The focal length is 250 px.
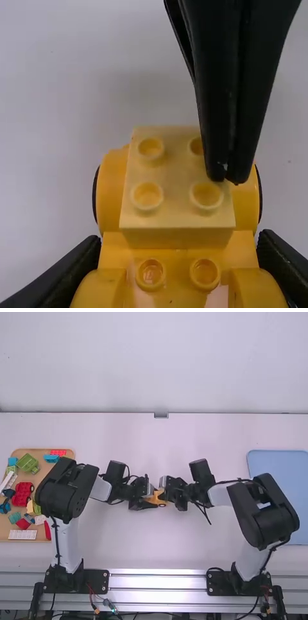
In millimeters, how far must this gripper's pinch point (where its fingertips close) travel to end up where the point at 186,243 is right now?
24

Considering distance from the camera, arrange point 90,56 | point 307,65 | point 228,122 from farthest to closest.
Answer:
point 90,56, point 307,65, point 228,122

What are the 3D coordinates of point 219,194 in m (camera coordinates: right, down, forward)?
(0.018, 0.011, 0.068)

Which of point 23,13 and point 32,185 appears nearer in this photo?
point 32,185

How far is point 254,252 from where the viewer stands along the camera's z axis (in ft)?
0.24

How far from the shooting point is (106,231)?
0.276 feet

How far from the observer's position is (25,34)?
0.22 metres

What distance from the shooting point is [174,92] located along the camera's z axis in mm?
161

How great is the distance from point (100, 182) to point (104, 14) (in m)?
0.20

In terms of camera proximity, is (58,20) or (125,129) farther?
(58,20)

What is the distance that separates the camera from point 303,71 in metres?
0.16

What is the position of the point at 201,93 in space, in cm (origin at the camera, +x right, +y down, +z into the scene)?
(1.1, -1.4, 5.8)

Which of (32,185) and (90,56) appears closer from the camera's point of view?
(32,185)

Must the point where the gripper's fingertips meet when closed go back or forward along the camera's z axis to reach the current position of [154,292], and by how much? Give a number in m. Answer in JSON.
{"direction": "back", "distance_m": 0.024}

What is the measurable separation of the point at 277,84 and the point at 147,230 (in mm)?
139

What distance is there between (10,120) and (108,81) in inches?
2.54

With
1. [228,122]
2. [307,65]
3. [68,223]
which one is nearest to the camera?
[228,122]

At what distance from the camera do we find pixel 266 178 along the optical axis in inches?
4.63

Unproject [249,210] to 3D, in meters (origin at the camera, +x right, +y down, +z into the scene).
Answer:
(0.031, 0.018, 0.079)

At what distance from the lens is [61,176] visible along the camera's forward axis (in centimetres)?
12.9

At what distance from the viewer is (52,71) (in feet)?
0.60

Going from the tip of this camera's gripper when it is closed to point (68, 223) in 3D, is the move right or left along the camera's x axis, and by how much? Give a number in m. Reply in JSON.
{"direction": "left", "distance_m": 0.046}

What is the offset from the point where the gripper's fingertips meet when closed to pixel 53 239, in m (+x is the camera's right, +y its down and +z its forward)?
(-0.051, 0.001, 0.016)

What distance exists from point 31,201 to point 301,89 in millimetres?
168

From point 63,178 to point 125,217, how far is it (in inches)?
2.73

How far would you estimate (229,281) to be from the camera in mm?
70
